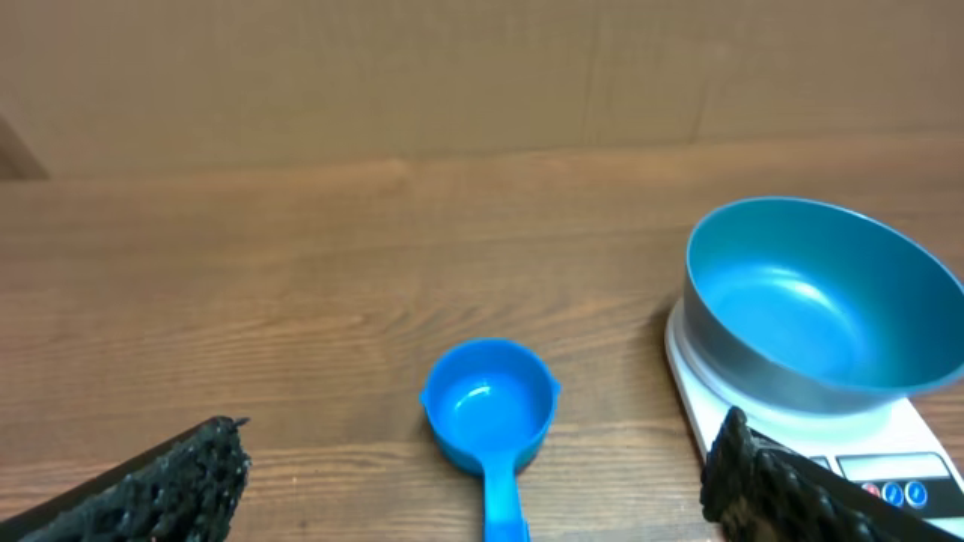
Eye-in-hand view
The displacement from the fingertips to the button at column 915, row 491 in the end-effector frame is 0.27m right, 0.18m down and 0.14m forward.
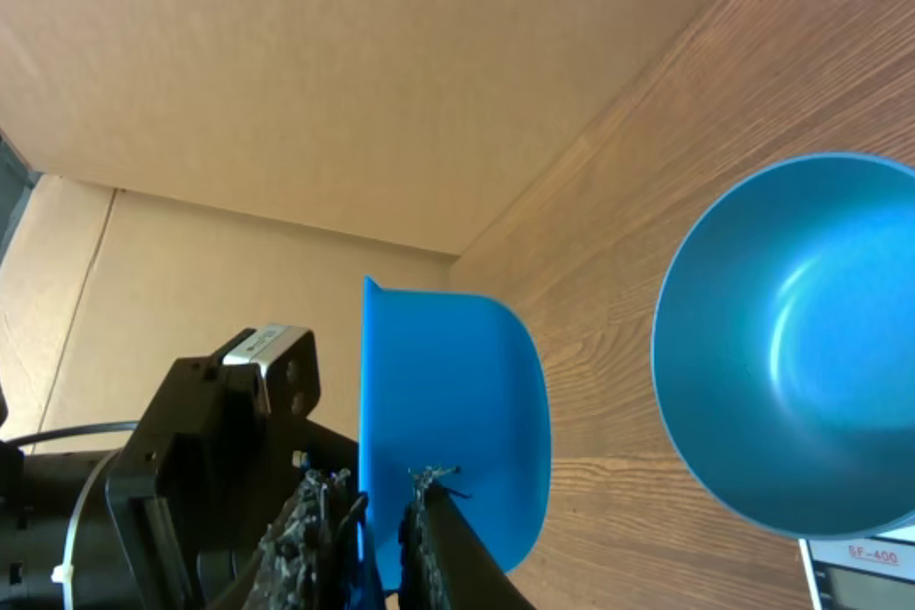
The displacement from the fingertips to the scale at column 868, row 575 in the end-effector frame is 0.24m right, 0.17m down and 0.12m forward.
